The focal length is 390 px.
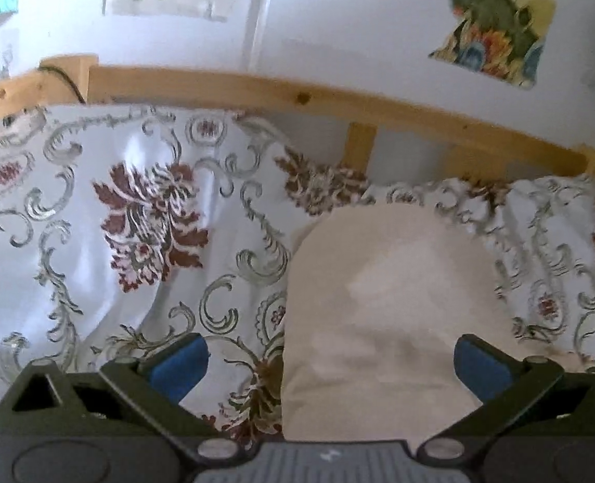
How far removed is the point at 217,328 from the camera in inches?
15.32

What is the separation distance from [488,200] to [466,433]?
0.624m

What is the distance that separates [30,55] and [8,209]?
0.510 m

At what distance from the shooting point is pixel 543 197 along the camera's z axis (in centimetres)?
56.8

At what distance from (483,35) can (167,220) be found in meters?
0.640

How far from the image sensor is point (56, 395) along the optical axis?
7.0 centimetres

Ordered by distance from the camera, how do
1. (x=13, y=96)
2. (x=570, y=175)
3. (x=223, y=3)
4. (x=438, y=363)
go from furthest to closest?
(x=570, y=175)
(x=223, y=3)
(x=13, y=96)
(x=438, y=363)

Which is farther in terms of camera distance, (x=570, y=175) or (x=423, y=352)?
(x=570, y=175)

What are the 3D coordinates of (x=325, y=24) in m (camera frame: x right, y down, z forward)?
(0.042, -0.381, 0.600)

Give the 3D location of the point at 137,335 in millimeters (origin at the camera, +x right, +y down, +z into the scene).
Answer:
(-151, 87, 333)

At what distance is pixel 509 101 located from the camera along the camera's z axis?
65.5 cm

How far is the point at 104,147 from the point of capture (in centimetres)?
42.7

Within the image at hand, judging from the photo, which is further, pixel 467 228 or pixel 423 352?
pixel 467 228

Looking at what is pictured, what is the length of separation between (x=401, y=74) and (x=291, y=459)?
2.305 ft

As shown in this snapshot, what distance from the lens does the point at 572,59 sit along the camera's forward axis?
59.7cm

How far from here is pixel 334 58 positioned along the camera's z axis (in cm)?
63.0

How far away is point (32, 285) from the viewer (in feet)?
0.966

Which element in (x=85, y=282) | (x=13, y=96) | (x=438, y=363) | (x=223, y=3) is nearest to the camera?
(x=438, y=363)

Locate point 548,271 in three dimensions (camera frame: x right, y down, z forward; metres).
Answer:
(0.368, 0.045, 0.482)

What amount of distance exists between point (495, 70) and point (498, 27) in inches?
3.49

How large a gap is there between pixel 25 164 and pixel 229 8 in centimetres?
43.1

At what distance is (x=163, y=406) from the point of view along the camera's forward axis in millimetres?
75

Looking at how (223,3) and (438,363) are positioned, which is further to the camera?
(223,3)
